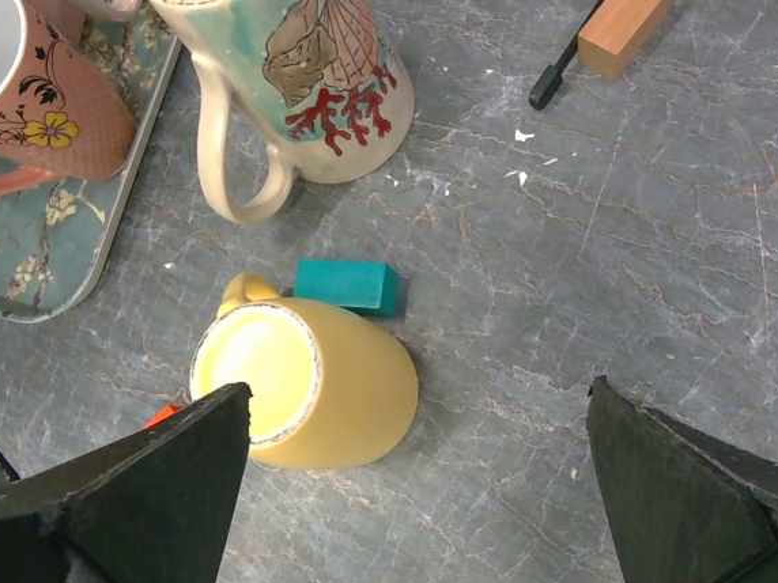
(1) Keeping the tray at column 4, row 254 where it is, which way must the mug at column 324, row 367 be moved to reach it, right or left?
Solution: Left.
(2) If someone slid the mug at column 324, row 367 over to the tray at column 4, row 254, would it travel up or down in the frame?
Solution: Up.
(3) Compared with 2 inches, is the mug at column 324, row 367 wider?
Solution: Yes.
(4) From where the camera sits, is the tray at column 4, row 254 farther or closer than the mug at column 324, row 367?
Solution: Farther.
